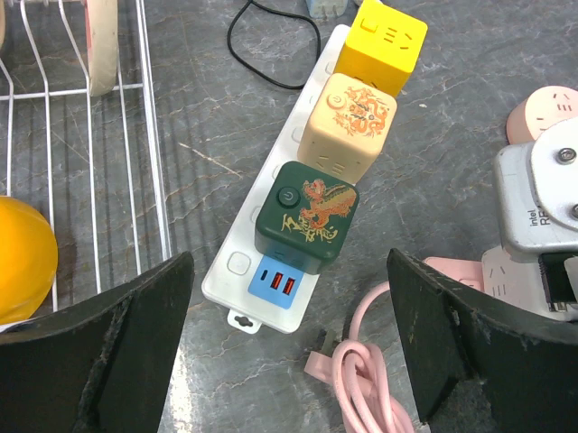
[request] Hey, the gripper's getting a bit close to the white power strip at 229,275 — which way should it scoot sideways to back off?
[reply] right
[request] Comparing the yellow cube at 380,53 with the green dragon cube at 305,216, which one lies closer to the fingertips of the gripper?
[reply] green dragon cube
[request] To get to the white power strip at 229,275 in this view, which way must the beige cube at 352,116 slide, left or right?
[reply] left
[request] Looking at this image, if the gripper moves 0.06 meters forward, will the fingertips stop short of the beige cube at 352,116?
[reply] yes
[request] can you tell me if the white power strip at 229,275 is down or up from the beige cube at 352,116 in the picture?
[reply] down
